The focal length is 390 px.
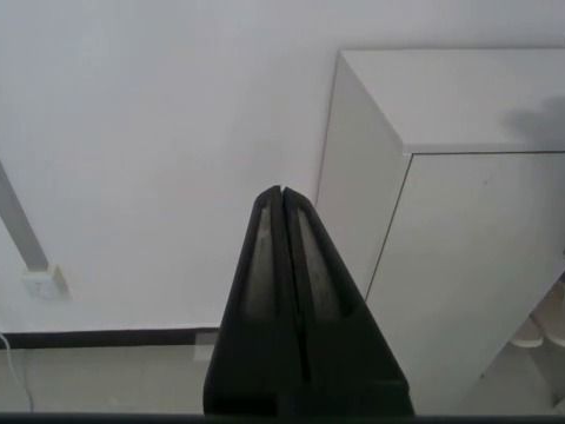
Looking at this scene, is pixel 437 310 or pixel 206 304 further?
pixel 206 304

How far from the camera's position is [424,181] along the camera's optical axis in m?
0.345

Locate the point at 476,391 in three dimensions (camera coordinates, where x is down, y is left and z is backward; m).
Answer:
(0.363, -0.389, -0.806)

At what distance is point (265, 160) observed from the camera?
638 mm

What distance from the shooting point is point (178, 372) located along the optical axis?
2.931 ft

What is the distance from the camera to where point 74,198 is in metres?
0.643

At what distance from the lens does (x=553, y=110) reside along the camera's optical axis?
0.397 m

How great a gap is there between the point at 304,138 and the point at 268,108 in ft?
0.251

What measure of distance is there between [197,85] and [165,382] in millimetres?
682

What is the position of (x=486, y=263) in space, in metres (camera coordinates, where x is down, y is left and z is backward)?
(0.056, -0.221, -0.439)

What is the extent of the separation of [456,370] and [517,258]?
0.266 metres

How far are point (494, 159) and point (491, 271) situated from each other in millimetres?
163

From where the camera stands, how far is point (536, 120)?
1.229 ft

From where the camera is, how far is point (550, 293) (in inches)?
28.38

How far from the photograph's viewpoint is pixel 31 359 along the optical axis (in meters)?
0.879

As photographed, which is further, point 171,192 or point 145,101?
point 171,192

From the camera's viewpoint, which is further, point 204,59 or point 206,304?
point 206,304
